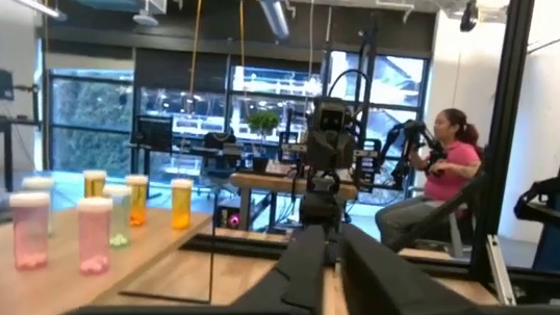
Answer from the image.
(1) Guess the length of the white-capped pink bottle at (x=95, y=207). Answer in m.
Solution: 0.06
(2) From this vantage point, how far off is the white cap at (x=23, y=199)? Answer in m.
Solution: 0.28
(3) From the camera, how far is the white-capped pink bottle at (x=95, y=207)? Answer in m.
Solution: 0.28
